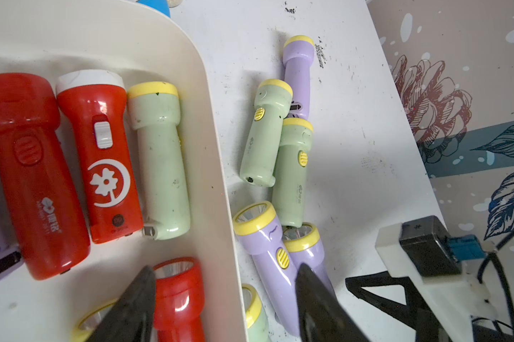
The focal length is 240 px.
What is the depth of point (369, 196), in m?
0.408
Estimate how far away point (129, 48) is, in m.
0.211
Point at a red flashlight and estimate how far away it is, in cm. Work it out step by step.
Location: (12, 102)
Edge pixels: (0, 74), (71, 266)
Size in pixels = √((71 - 0)² + (266 - 74)²) = 205 px
Real size ≈ 11.9 cm
Distance from the camera = focal length · real size / size in pixels = 240 · 11.9 / 205 = 13.9 cm
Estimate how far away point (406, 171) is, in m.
0.503
